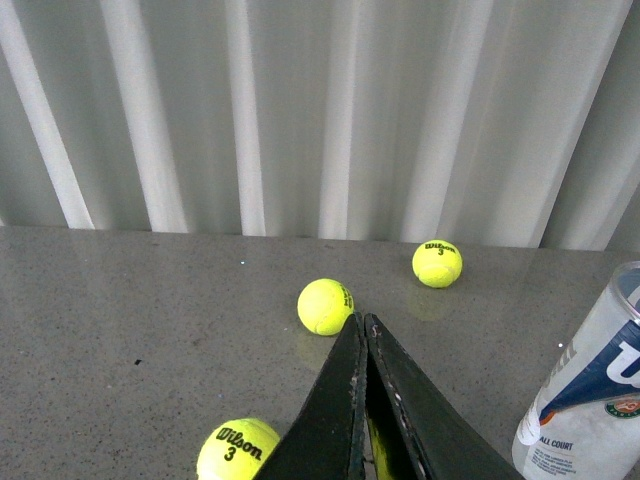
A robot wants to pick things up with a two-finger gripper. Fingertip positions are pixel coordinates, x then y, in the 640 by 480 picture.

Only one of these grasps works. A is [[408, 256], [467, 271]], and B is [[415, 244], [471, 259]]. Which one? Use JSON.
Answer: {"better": "A", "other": "misses"}

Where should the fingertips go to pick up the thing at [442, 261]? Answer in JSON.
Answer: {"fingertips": [[408, 263], [465, 269]]}

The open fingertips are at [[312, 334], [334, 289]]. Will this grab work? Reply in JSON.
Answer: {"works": true}

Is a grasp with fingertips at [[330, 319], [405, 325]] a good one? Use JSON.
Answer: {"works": false, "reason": "finger_hits_object"}

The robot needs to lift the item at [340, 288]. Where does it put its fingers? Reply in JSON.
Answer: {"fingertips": [[289, 306], [361, 312]]}

